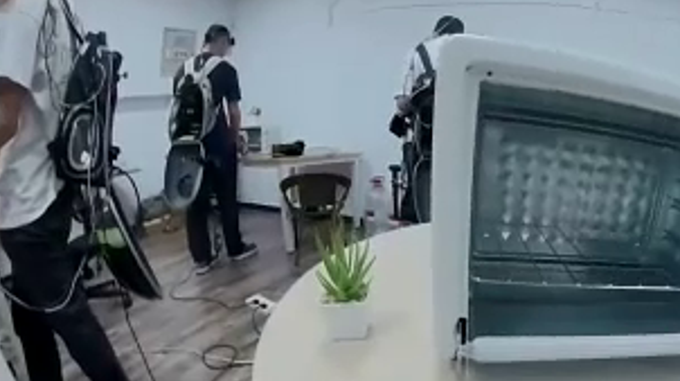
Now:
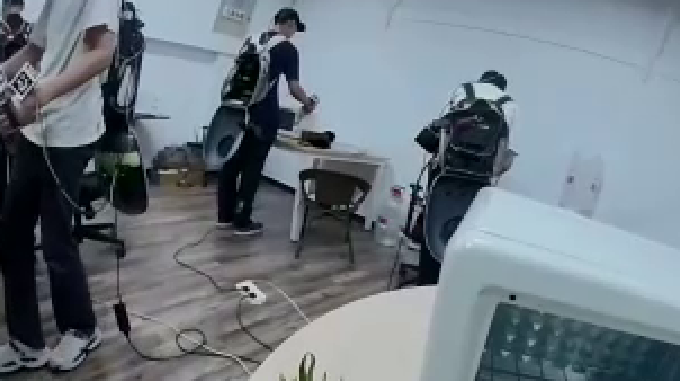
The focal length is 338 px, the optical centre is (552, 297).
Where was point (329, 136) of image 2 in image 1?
[299, 144]
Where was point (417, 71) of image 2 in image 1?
[369, 61]
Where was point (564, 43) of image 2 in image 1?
[506, 1]
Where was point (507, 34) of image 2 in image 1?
[449, 5]
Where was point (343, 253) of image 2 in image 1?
hidden
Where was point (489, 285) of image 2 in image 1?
[471, 60]
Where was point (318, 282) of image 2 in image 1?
hidden
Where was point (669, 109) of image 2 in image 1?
[623, 41]
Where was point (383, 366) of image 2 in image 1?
[400, 271]
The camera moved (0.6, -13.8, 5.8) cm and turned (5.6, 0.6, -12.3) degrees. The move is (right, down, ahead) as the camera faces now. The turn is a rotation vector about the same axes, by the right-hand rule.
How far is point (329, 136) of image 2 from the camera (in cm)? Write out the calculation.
Same point in image 1: (299, 144)
Lens distortion: too large to triangulate
Depth by eye ≈ 244.2 cm
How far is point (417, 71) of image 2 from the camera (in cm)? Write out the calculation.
Same point in image 1: (369, 61)
Lens distortion: too large to triangulate
Depth by eye ≈ 263.3 cm
